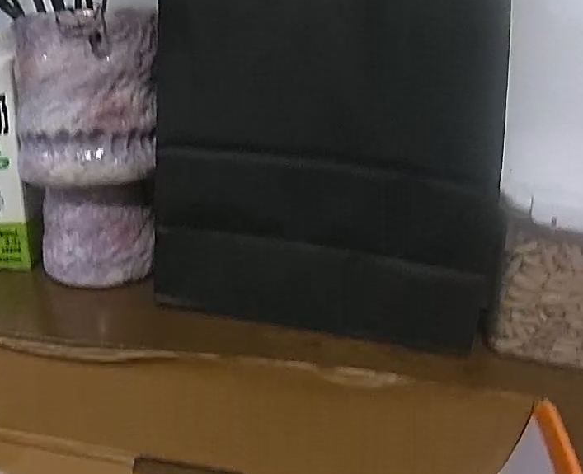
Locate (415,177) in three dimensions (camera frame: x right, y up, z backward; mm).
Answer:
(86, 43, -419)

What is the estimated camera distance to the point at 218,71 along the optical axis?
0.436 m

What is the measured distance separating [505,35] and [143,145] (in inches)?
11.47

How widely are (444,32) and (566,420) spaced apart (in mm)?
262

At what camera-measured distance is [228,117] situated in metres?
0.444

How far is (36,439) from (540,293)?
353 millimetres

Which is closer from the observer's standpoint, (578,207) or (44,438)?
(44,438)

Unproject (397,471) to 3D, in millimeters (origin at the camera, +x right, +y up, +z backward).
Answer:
(53, -107, -272)

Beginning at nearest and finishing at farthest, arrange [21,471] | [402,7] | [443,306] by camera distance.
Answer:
[21,471] → [402,7] → [443,306]

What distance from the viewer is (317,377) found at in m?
0.264

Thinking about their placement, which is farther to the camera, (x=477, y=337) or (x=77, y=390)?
(x=477, y=337)

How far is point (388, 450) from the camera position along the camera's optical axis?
0.884 ft

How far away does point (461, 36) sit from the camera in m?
0.382

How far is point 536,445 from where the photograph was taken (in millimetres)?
240

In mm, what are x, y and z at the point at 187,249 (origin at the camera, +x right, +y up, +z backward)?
(-80, -9, -474)

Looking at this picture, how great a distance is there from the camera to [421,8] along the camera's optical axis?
1.266 ft

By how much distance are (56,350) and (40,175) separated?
0.240 m

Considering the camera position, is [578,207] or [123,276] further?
[123,276]

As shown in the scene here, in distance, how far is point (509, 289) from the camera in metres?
0.432

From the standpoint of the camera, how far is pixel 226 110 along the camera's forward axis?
44.2 cm

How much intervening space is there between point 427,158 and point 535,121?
0.150 metres

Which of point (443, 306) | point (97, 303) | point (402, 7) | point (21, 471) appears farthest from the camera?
point (97, 303)
